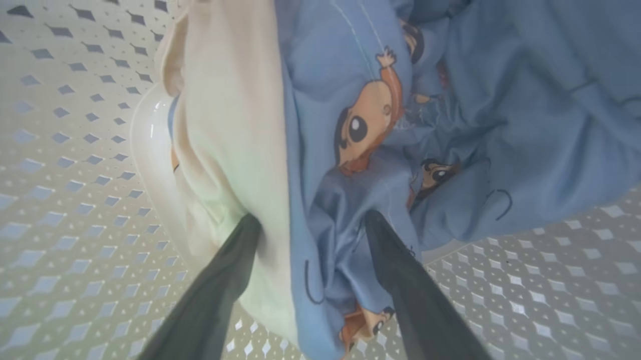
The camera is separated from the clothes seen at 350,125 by 8.9 centimetres.
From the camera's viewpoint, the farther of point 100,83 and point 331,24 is point 100,83.
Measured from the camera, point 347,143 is 9.1 centimetres away.
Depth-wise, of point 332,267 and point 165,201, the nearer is point 332,267.
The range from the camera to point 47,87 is 10.0 centimetres.
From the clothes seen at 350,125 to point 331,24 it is 3.4 centimetres.
